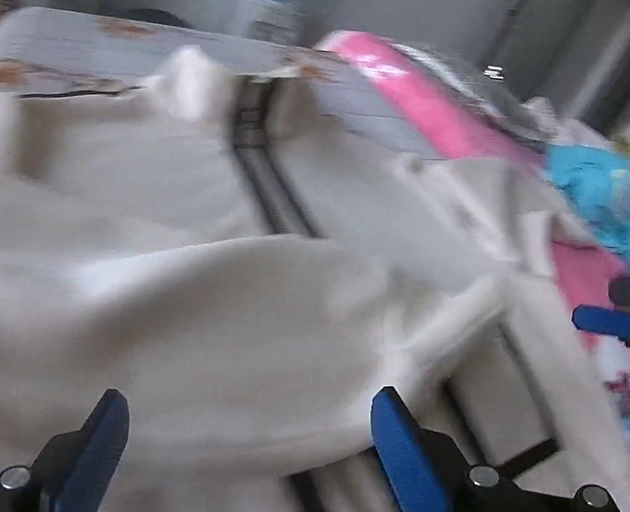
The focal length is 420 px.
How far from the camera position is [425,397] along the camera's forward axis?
23.1cm

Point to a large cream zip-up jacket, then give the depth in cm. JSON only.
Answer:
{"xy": [86, 212], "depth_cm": 20.3}

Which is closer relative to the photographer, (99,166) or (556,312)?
(99,166)

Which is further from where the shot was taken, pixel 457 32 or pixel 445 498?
pixel 457 32

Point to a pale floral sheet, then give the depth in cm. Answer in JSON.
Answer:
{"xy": [59, 42], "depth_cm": 37.5}

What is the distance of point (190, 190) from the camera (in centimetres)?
26.4

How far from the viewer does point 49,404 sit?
0.124 m

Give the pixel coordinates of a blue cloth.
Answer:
(609,198)

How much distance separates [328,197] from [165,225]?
140mm

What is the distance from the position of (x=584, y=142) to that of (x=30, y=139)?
4.322 ft

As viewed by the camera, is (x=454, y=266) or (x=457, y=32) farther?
(x=457, y=32)

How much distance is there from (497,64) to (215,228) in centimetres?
286.3

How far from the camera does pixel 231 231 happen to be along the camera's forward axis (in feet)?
0.835

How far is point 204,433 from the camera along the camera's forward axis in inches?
5.98

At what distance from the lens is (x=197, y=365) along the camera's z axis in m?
0.170

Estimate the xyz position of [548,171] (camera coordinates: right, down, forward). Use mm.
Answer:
(569, -209, 877)

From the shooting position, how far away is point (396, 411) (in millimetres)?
99

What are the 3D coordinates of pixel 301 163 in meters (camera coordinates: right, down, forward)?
(-0.010, -0.078, 0.348)

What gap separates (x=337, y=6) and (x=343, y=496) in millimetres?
2255

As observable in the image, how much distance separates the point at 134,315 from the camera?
16.3 centimetres

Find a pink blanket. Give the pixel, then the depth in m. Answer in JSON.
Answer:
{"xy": [392, 83], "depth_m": 0.723}
